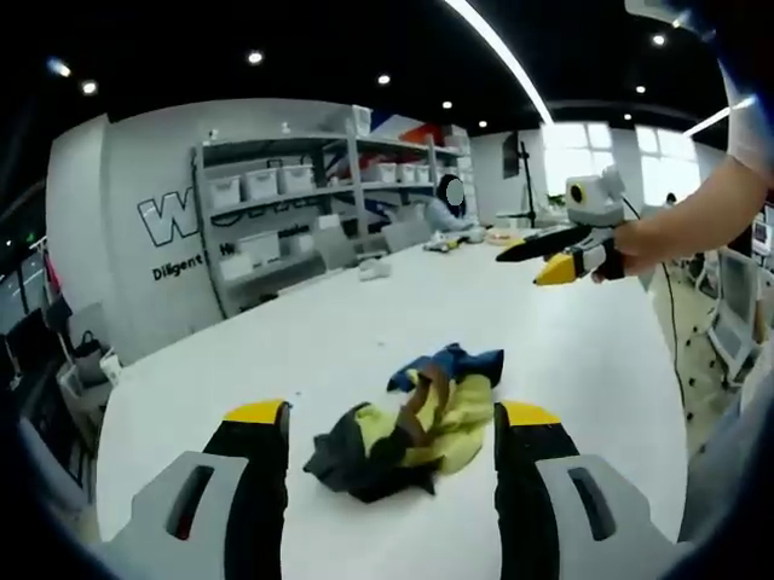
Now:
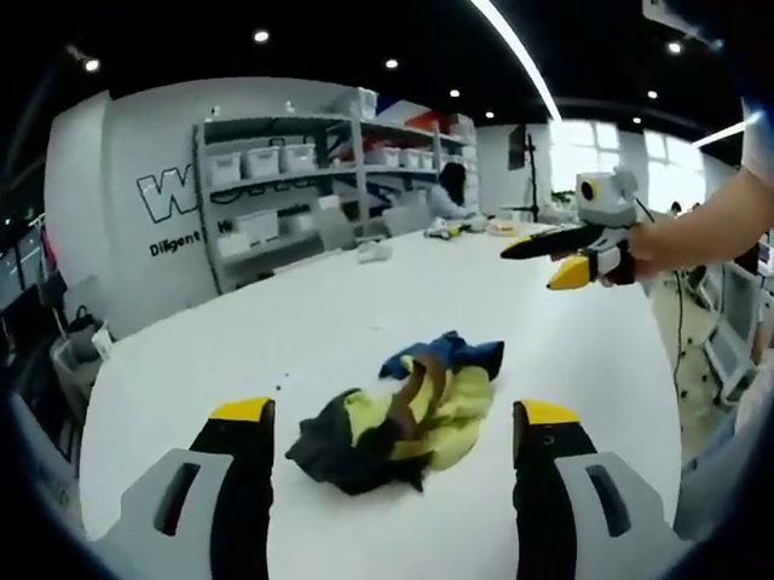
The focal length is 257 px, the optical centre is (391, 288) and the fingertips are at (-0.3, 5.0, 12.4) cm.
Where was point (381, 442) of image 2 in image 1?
[391, 451]
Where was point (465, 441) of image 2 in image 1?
[472, 445]
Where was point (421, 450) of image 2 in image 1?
[431, 455]
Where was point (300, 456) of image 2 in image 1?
[317, 468]
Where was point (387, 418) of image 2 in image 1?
[396, 428]
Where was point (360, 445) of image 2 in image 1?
[373, 455]
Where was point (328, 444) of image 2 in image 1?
[342, 456]
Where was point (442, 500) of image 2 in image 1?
[451, 503]
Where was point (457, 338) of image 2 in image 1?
[459, 350]
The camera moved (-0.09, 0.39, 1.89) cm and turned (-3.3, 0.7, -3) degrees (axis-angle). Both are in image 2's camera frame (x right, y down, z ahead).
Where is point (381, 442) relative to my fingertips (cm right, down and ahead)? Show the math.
Same point in image 1: (391, 451)
Lens distortion: too large to triangulate
Depth ≈ 17.9 cm
Right of the camera ≈ -0.8 cm
Down from the camera ≈ 12.4 cm
Offset = (right, down, depth) - fingertips = (-0.8, 12.4, 17.9) - (-0.3, 5.0, 12.4) = (-0.5, 7.4, 5.5) cm
Between the fingers? no
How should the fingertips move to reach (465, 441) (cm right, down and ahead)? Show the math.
Same point in image 1: (472, 445)
Lens distortion: too large to triangulate
Depth ≈ 24.3 cm
Right of the camera ≈ 8.3 cm
Down from the camera ≈ 17.2 cm
Offset = (right, down, depth) - fingertips = (8.3, 17.2, 24.3) - (-0.3, 5.0, 12.4) = (8.6, 12.2, 11.9) cm
Between the fingers? no
